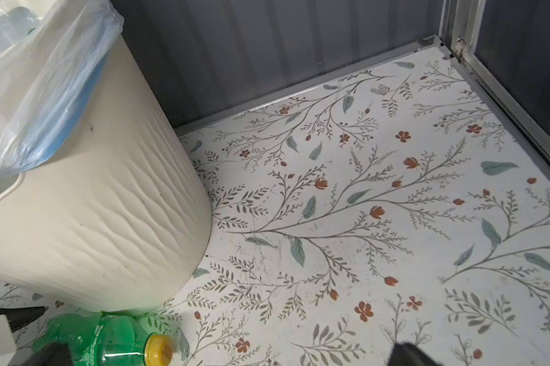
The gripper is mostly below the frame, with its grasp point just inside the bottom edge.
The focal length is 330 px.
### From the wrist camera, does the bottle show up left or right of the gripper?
Left

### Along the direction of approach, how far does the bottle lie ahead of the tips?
6.7in

